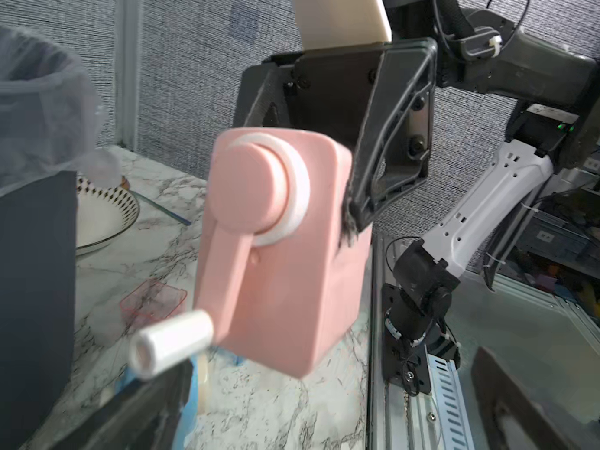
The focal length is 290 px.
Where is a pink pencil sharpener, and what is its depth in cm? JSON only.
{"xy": [282, 253], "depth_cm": 9.4}
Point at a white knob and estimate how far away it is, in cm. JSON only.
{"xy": [170, 344], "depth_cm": 7.3}
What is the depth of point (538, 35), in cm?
55.9
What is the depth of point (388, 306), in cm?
51.2
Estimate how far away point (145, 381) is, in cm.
7.0
